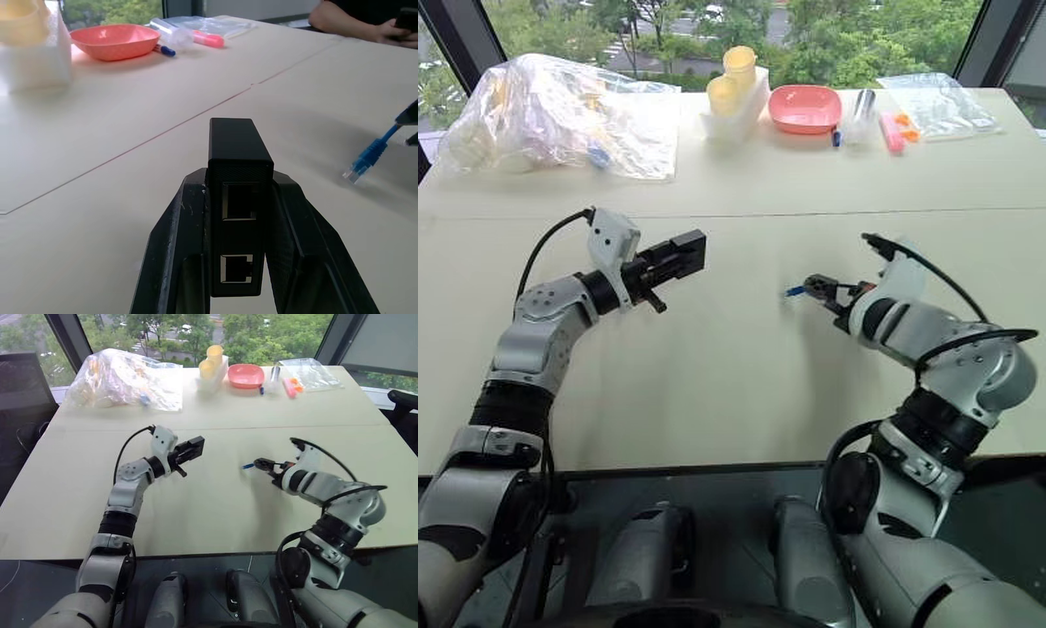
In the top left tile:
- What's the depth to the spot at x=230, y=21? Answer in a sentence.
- Looking through the camera, the spot at x=230, y=21 is about 71.2 cm away.
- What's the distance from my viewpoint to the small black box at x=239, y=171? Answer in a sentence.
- From where the picture was taken, the small black box at x=239, y=171 is about 7.7 cm away.
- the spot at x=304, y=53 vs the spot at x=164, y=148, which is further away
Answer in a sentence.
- Looking at the spot at x=304, y=53 and the spot at x=164, y=148, the one further back is the spot at x=304, y=53.
